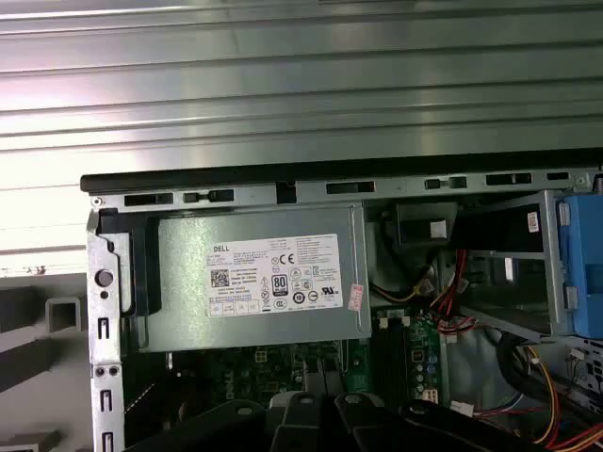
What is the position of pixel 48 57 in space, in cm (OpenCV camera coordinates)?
(-25.8, -17.7, 37.6)

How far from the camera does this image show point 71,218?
14.57 inches

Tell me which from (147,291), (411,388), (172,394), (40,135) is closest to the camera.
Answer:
(147,291)

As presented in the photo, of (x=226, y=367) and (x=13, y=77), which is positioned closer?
(x=226, y=367)

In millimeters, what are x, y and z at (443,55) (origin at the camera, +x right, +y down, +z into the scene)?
(149, -185, 388)

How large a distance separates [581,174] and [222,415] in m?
0.232

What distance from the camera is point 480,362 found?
0.371 meters

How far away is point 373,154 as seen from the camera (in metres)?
0.381

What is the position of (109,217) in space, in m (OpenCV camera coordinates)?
(-0.105, -0.007, 0.203)

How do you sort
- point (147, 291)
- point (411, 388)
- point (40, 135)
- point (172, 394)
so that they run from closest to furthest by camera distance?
point (147, 291)
point (172, 394)
point (411, 388)
point (40, 135)

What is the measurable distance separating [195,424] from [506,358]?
30.6 cm

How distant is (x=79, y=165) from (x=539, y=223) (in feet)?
1.320

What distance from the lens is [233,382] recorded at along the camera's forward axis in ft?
1.142

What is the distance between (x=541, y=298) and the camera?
34.3 cm

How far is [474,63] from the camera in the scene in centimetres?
38.9

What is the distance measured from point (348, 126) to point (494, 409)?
316mm

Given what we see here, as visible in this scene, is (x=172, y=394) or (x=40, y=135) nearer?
(x=172, y=394)

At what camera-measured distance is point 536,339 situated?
0.229 meters

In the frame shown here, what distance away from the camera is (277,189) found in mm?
209

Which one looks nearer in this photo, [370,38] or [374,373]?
[374,373]

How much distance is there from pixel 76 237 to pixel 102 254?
20.8cm

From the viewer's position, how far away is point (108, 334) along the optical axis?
197 millimetres

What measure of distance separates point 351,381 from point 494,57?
0.364 meters
